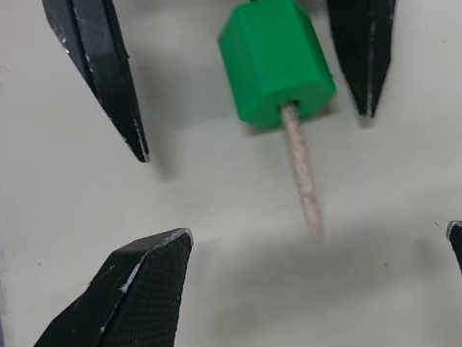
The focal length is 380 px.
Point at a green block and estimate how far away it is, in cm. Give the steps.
Pixel: (277, 66)
Opposite edges: (259, 1), (287, 102)
Apparent size = √((287 − 259)² + (102 − 1)²) = 105 px
Real size ≈ 3.2 cm
Distance = focal length × real size ÷ apparent size = 380 × 3.2 ÷ 105 = 11.6 cm
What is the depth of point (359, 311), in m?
0.12
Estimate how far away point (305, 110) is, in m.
0.12
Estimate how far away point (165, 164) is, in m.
0.12
